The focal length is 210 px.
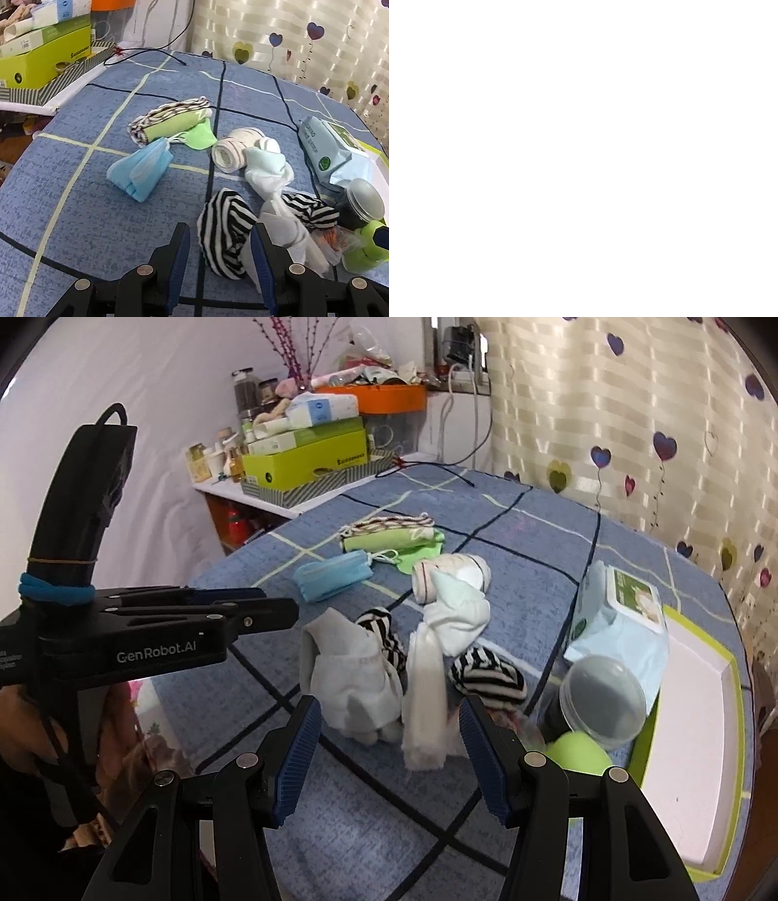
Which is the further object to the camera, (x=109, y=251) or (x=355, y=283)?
(x=109, y=251)

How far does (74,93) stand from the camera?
0.372 m

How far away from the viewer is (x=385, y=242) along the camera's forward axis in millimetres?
110

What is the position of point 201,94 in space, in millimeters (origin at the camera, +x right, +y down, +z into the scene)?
(12, -128, 413)

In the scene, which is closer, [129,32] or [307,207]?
[307,207]

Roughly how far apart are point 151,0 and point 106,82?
438mm

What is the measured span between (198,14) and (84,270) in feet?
2.128

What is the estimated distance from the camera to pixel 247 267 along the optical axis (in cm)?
16.5

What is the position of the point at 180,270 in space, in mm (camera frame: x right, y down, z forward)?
(-7, 50, 86)

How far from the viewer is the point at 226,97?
42.4cm

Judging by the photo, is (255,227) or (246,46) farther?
(246,46)

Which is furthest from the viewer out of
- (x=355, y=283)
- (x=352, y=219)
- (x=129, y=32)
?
(x=129, y=32)

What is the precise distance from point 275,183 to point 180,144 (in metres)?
0.142

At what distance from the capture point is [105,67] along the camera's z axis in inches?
18.87

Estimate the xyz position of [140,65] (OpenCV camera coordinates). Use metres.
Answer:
(-0.139, -0.230, 0.481)

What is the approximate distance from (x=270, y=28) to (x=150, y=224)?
24.88 inches

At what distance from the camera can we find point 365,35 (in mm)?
483

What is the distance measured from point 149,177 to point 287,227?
143 mm

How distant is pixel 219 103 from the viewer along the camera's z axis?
399mm

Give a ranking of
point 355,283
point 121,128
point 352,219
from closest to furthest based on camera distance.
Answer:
point 355,283 < point 352,219 < point 121,128

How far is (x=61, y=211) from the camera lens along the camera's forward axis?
0.193 meters

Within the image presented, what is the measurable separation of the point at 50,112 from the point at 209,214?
350 millimetres

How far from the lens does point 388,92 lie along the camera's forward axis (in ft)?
2.034
